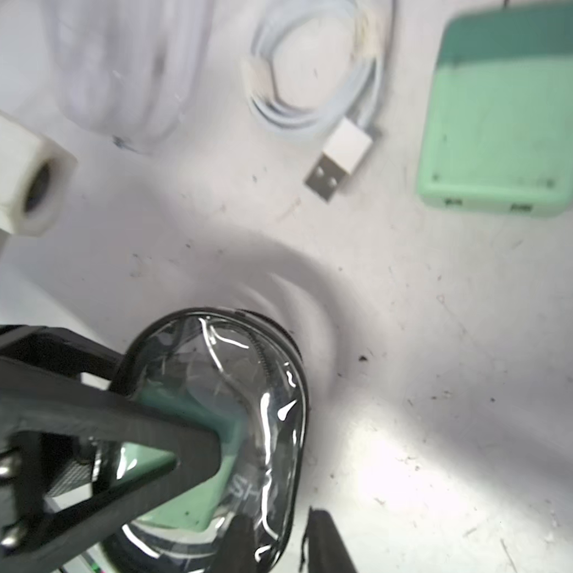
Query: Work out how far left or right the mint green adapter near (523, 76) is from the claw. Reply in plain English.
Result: Around 0.062 meters to the right.
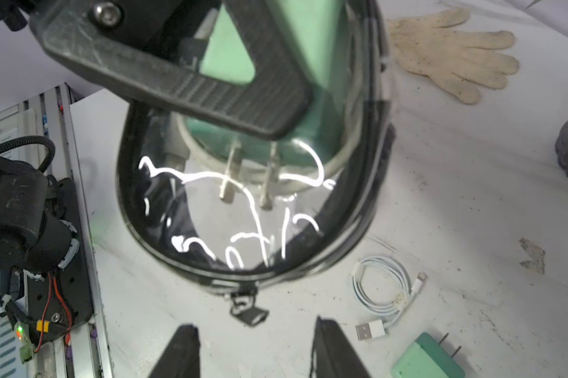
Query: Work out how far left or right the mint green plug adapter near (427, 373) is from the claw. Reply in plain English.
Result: Around 0.147 meters to the right.
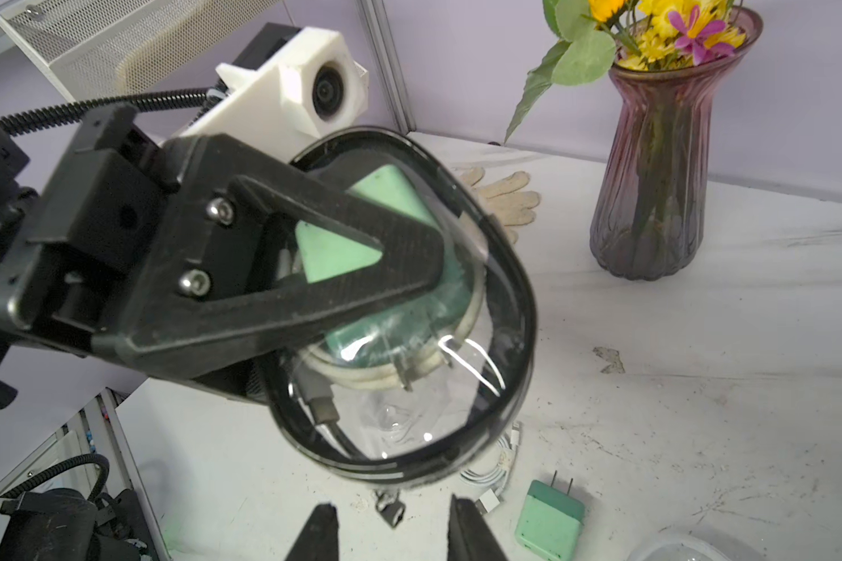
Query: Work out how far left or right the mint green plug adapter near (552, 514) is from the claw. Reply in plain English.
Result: Around 0.125 meters to the right.
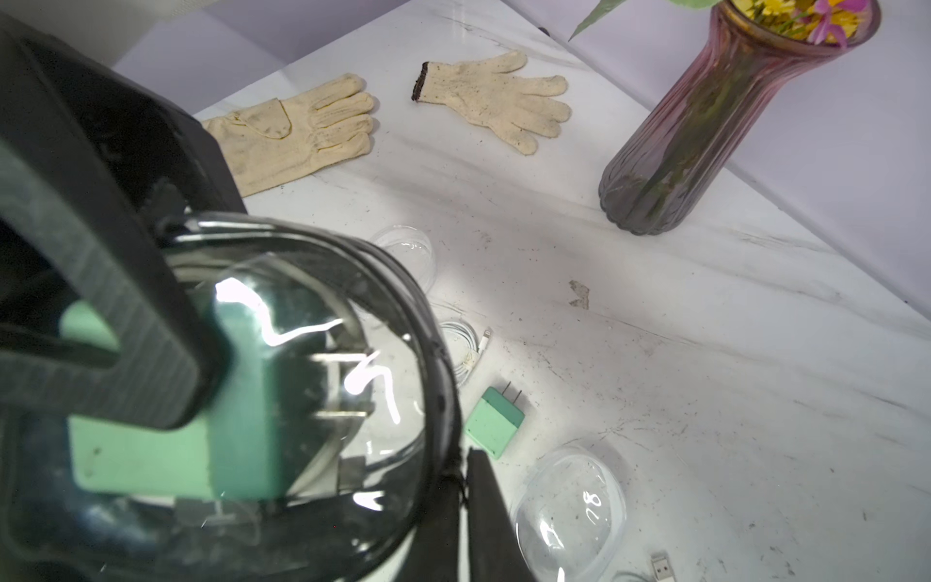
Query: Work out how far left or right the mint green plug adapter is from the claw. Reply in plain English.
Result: Around 0.031 meters to the right.
